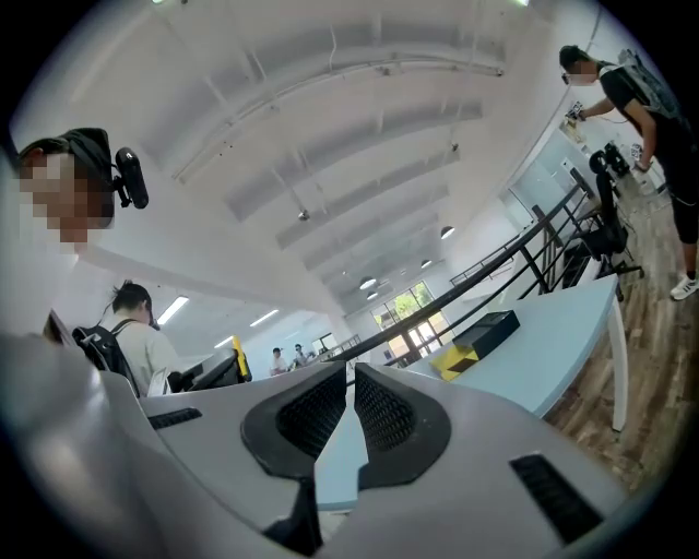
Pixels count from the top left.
- Point x=413, y=218 vs point x=309, y=152: is the first one farther from the camera?
[A] No
[B] Yes
- [B]
- Point x=289, y=209 vs point x=197, y=288: is the first one farther from the camera?
[A] No
[B] Yes
- [B]
- Point x=443, y=207 vs point x=253, y=174: is the first one farther from the camera?
[A] Yes
[B] No
- [A]
- Point x=379, y=252: less than 40 ft from camera?
[A] No
[B] Yes
- [B]
- Could you work out the distance between point x=443, y=207 and point x=197, y=288?
[A] 16.2 ft
[B] 10.7 ft
[C] 37.0 ft
[D] 24.5 ft
- [D]
